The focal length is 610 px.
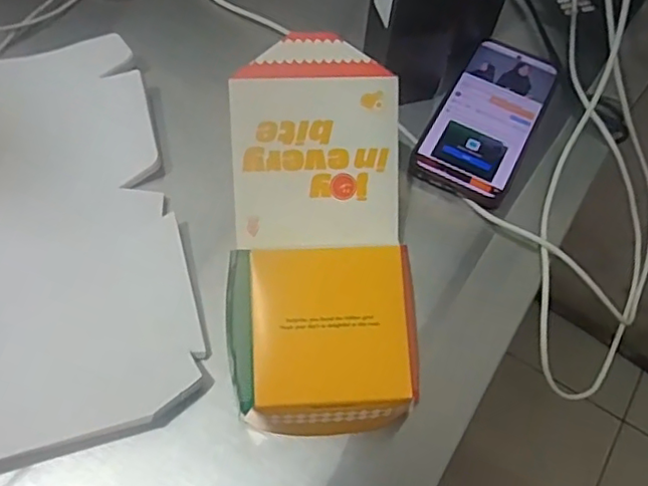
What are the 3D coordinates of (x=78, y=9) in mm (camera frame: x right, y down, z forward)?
(-224, -213, 555)

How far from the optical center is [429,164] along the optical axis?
0.47 metres

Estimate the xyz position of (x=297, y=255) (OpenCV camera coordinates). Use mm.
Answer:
(-15, 7, 360)

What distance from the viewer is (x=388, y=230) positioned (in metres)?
0.41

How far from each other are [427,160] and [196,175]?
0.607 feet

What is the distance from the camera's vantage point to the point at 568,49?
54.6 cm

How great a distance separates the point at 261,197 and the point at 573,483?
3.476 feet

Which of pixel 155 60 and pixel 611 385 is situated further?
pixel 611 385

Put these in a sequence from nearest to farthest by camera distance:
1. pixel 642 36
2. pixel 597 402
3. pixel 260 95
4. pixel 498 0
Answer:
pixel 260 95 < pixel 642 36 < pixel 498 0 < pixel 597 402

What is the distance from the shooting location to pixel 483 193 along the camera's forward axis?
18.25 inches

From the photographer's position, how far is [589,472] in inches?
46.29

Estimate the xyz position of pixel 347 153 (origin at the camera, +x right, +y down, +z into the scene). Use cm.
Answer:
(1.5, -5.8, 39.4)

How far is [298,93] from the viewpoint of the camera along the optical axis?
384 millimetres

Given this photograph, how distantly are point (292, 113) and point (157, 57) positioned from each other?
213 millimetres

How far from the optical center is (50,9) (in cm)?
55.1

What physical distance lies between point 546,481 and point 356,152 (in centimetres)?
105.0

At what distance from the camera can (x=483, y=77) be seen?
52.1cm

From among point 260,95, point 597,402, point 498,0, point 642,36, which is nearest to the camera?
point 260,95

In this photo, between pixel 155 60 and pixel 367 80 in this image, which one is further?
pixel 155 60

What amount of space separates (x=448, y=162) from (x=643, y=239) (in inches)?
8.57

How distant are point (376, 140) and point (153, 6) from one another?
293 millimetres

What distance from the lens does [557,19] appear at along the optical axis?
56.2 cm
